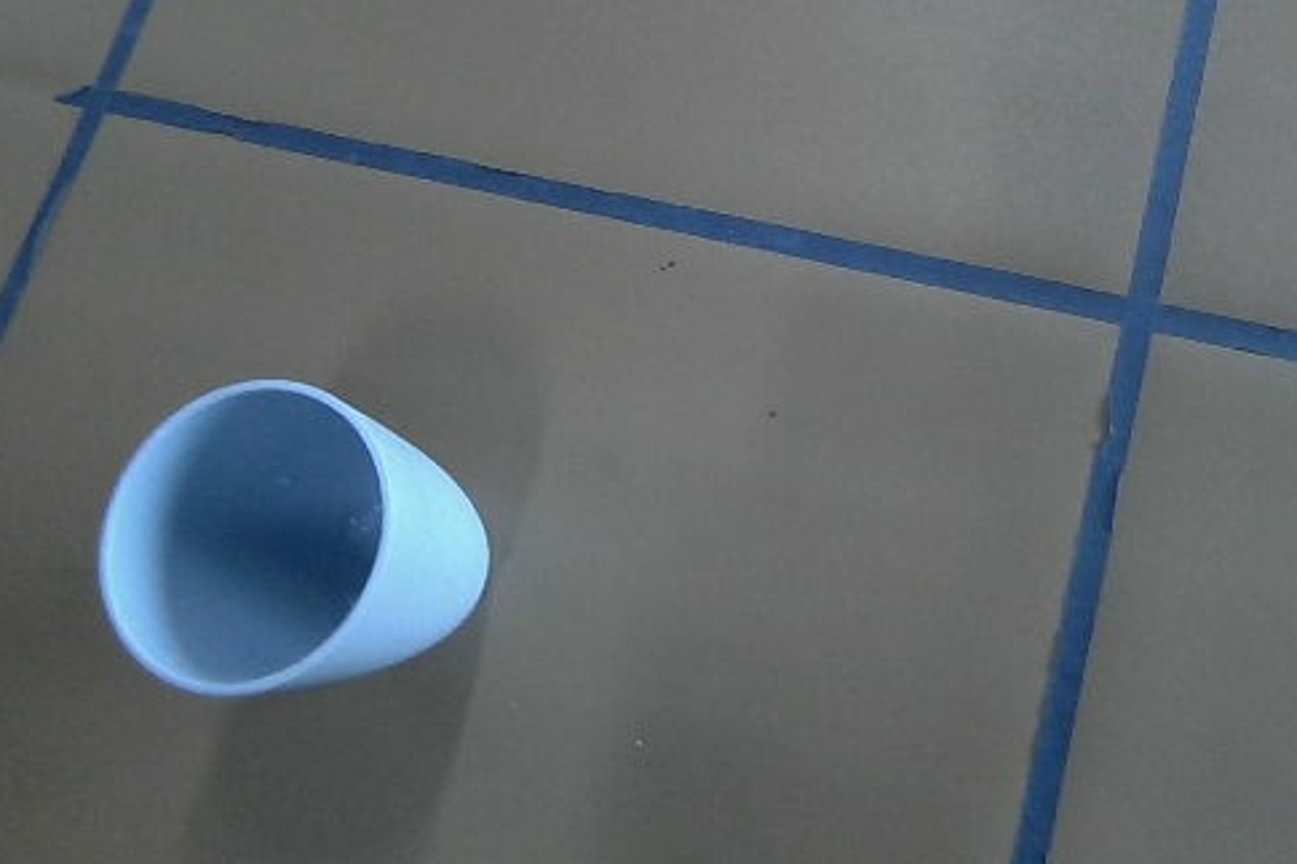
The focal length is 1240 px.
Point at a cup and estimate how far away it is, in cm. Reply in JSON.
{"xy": [287, 547], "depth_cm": 39.8}
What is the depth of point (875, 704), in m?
0.38
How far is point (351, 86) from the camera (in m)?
0.47
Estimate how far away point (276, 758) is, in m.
0.40
